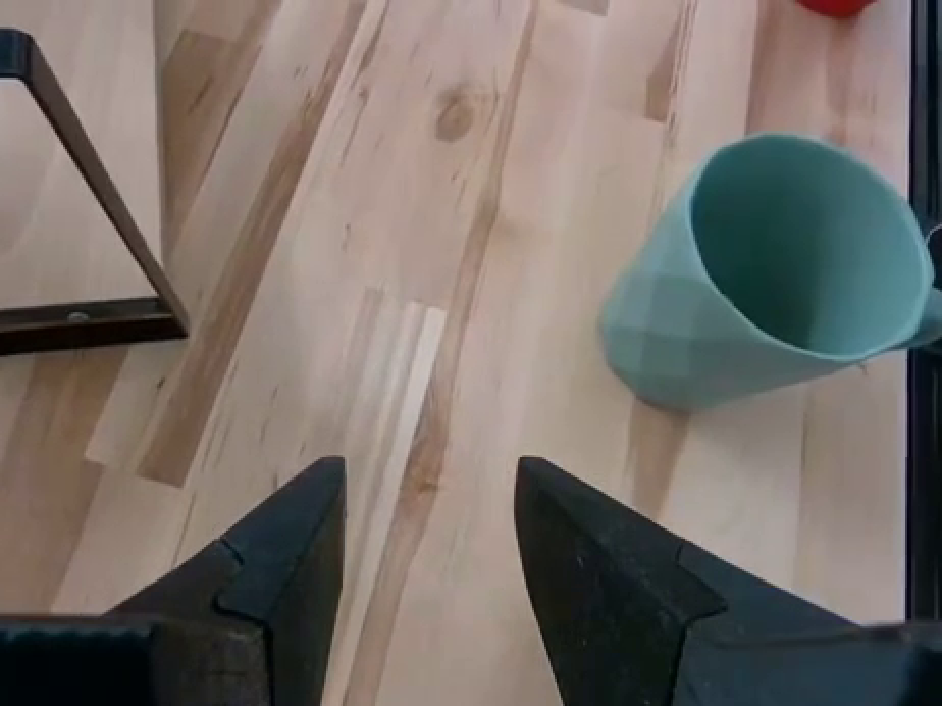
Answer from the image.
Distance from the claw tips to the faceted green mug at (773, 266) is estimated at twenty-five centimetres.
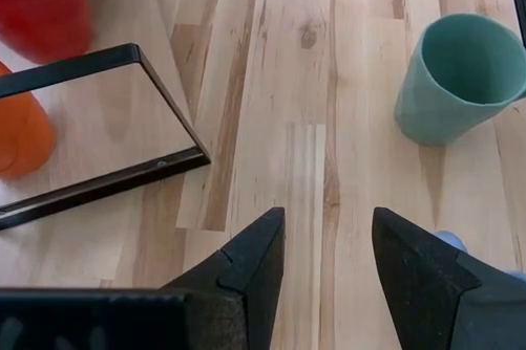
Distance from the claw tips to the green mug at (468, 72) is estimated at twenty-eight centimetres.
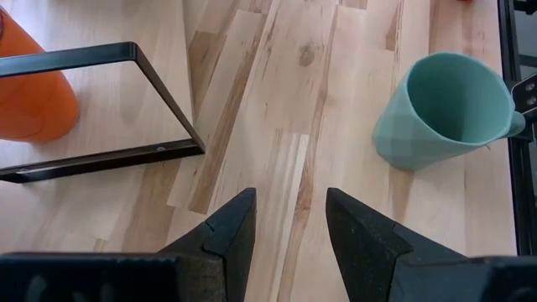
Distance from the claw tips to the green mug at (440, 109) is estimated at twenty-five centimetres.
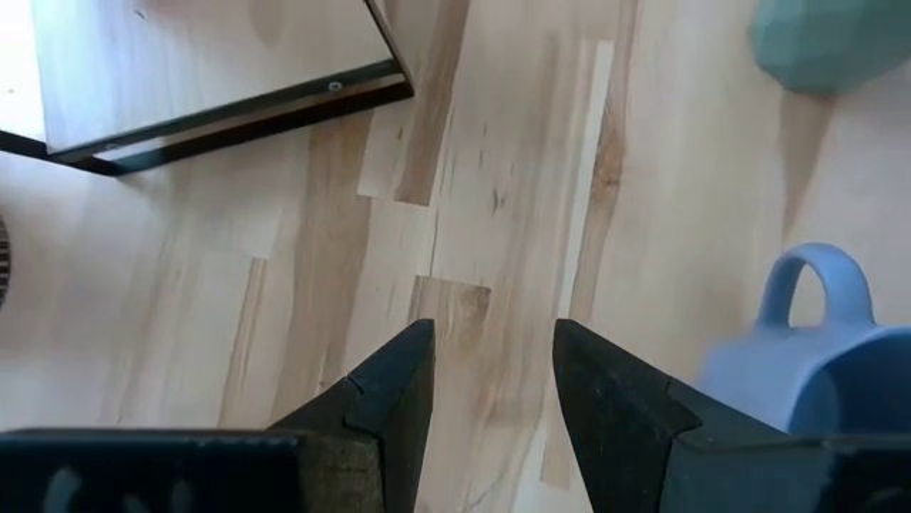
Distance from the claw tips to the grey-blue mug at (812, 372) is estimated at eleven centimetres.
